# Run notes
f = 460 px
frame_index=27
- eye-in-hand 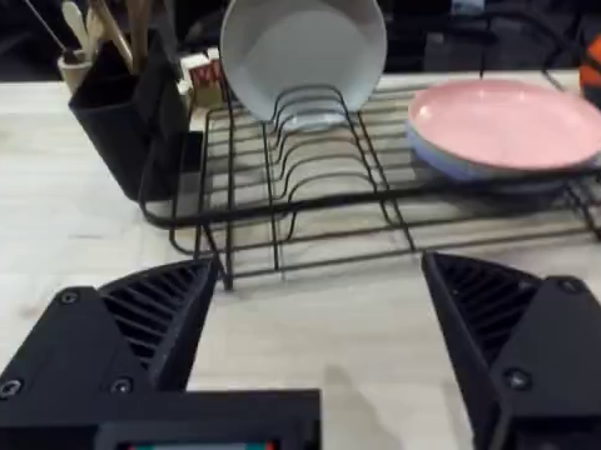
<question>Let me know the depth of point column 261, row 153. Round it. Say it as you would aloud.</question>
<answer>fifty-one centimetres</answer>
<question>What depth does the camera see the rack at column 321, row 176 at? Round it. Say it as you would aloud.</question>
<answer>forty-six centimetres</answer>
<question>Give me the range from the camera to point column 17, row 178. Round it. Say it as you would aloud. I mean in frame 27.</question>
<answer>fifty centimetres</answer>
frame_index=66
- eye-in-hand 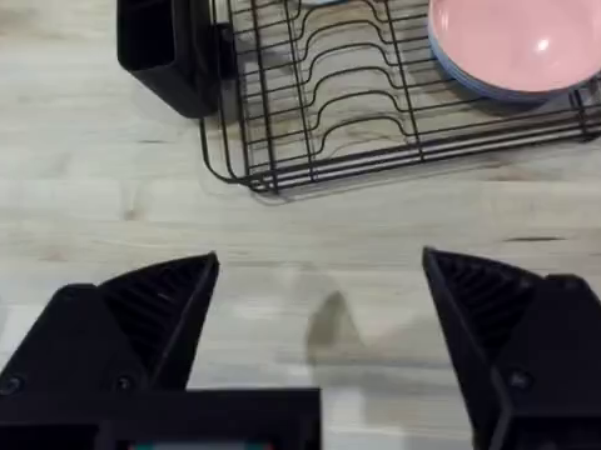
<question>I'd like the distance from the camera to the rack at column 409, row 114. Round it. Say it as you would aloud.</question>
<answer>forty-seven centimetres</answer>
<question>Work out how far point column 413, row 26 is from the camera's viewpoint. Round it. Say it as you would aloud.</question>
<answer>fifty centimetres</answer>
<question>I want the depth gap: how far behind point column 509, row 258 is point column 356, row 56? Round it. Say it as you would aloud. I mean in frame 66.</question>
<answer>seven centimetres</answer>
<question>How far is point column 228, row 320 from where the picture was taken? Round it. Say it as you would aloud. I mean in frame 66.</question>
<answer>forty-five centimetres</answer>
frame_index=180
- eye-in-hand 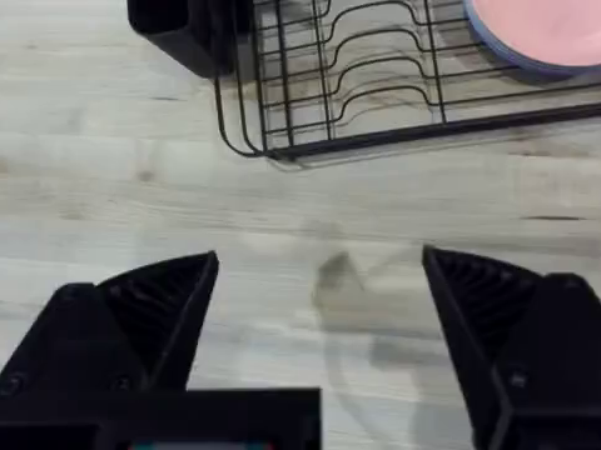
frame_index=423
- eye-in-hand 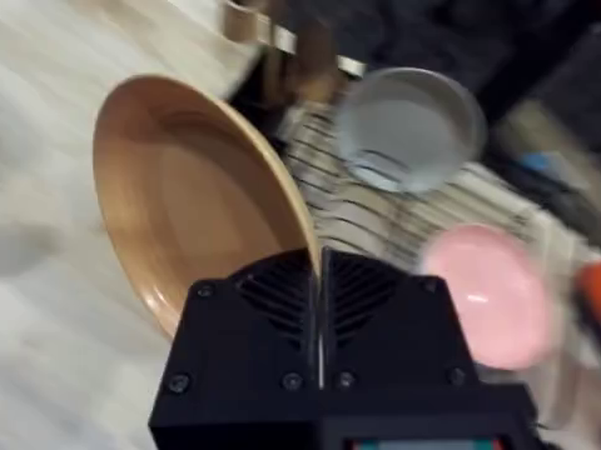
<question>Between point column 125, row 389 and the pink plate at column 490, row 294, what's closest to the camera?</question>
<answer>point column 125, row 389</answer>
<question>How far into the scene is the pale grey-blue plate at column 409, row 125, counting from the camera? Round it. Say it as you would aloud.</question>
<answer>fifty-seven centimetres</answer>
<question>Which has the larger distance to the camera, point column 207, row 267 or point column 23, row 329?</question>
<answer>point column 23, row 329</answer>
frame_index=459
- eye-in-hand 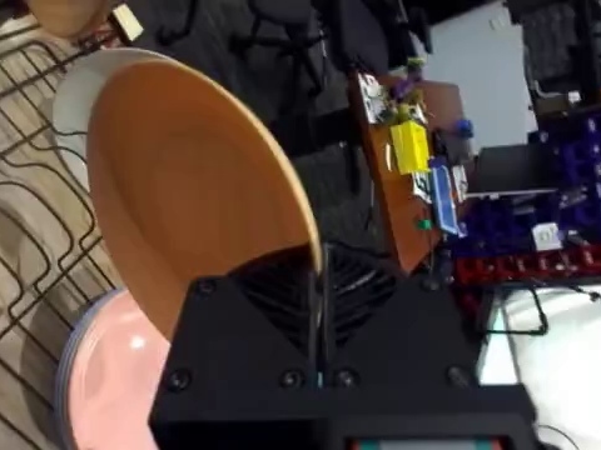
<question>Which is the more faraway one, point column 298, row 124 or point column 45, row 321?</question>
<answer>point column 298, row 124</answer>
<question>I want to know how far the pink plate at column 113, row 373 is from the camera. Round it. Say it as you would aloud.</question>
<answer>forty-one centimetres</answer>
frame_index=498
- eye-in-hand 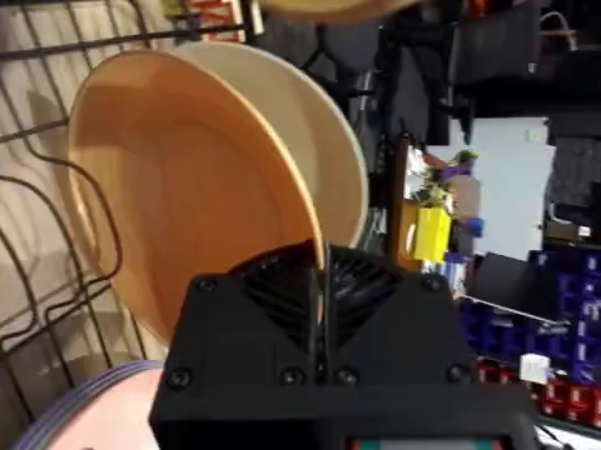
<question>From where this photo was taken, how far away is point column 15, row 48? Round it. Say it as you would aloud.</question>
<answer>twenty-six centimetres</answer>
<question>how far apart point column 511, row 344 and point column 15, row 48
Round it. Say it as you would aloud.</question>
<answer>three hundred seventy-five centimetres</answer>
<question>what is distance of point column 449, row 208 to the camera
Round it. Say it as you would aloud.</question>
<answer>one hundred sixty-four centimetres</answer>
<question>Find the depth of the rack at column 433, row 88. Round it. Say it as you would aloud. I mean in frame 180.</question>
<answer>forty-five centimetres</answer>
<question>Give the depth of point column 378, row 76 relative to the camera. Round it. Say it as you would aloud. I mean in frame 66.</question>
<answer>forty-nine centimetres</answer>
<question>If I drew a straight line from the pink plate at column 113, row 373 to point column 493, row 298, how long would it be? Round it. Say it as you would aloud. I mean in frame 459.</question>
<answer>two hundred twenty centimetres</answer>
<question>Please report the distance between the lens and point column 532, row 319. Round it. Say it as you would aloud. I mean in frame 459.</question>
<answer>two hundred twenty-two centimetres</answer>
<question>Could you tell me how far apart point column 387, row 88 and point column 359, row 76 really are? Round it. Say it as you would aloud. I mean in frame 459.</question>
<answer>eleven centimetres</answer>
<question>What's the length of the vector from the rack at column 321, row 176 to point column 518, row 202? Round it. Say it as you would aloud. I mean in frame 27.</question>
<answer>nineteen centimetres</answer>
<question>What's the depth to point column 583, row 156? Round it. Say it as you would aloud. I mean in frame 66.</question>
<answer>forty-four centimetres</answer>
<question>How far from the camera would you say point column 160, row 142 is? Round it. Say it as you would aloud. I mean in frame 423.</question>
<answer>twenty-three centimetres</answer>
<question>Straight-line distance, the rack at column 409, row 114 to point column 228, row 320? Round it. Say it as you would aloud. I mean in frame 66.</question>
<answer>twenty-eight centimetres</answer>
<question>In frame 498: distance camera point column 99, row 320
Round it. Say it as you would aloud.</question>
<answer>thirty-three centimetres</answer>
